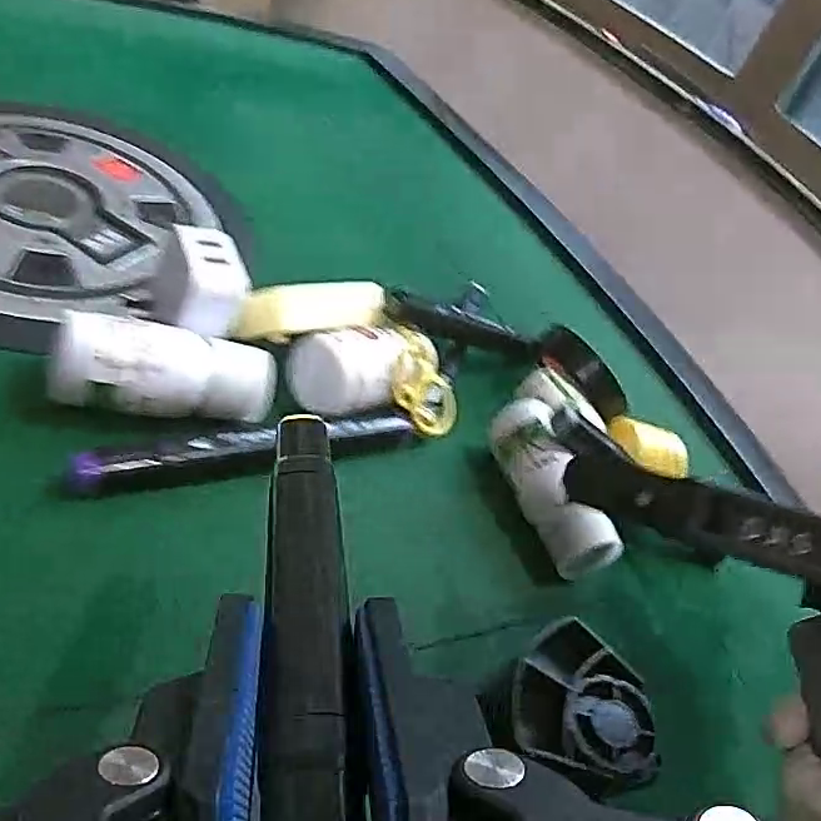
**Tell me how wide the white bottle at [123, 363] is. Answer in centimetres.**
3.2

